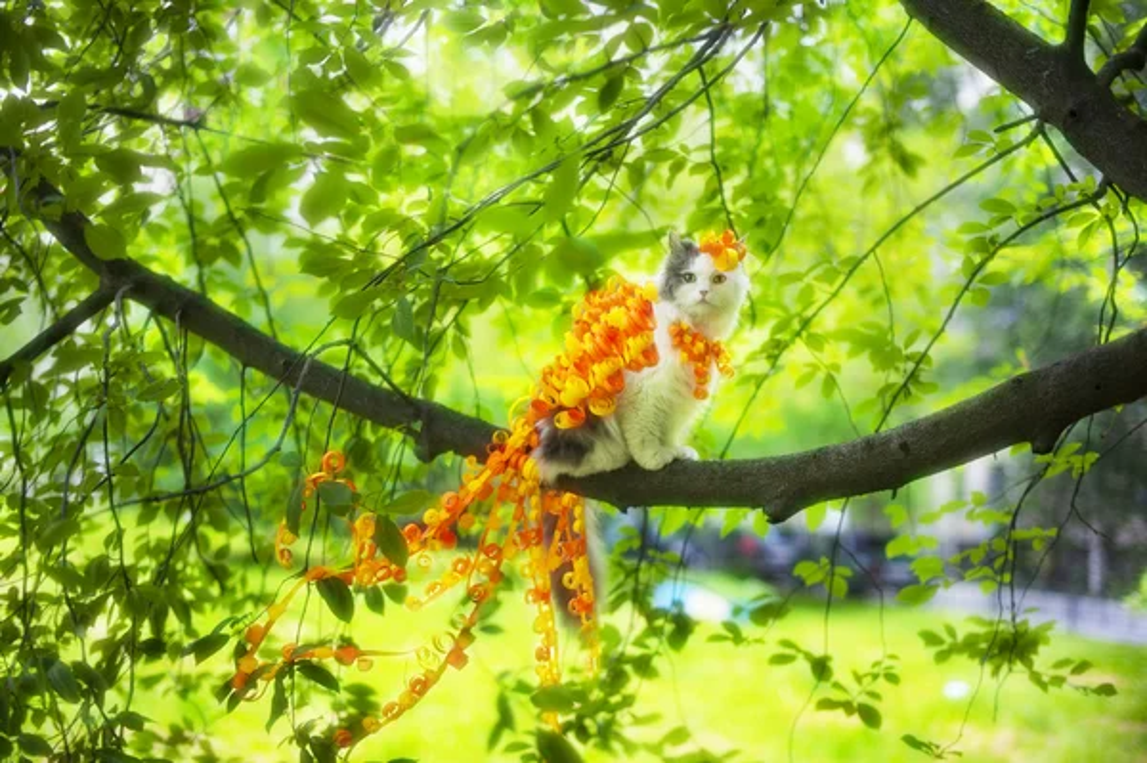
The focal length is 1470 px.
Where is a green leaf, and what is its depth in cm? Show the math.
Location: (260, 159)
Opposite edges: (220, 167), (301, 150)
Span in pixels = √((301 − 220)² + (167 − 150)²) = 83 px
Physical span ≈ 8.4 cm
Depth = focal length × physical span ÷ span in pixels = 1470 × 8.4 ÷ 83 = 148.8 cm
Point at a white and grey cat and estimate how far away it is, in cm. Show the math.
Location: (658, 385)
Opposite edges: (553, 482), (738, 264)
Span in pixels = √((738 − 553)² + (482 − 264)²) = 286 px
Physical span ≈ 38.0 cm
Depth = focal length × physical span ÷ span in pixels = 1470 × 38.0 ÷ 286 = 195.3 cm
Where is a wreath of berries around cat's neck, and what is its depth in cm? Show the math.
Location: (700, 356)
Opposite edges: (675, 322), (725, 377)
Span in pixels = √((725 − 675)² + (377 − 322)²) = 74 px
Physical span ≈ 9.8 cm
Depth = focal length × physical span ÷ span in pixels = 1470 × 9.8 ÷ 74 = 194.7 cm
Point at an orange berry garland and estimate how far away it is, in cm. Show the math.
Location: (496, 526)
Opposite edges: (255, 698), (679, 324)
Span in pixels = √((679 − 255)² + (698 − 324)²) = 565 px
Physical span ≈ 72.4 cm
Depth = focal length × physical span ÷ span in pixels = 1470 × 72.4 ÷ 565 = 188.4 cm
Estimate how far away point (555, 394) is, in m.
1.891
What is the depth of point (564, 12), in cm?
160.8
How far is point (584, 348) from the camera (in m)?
1.855
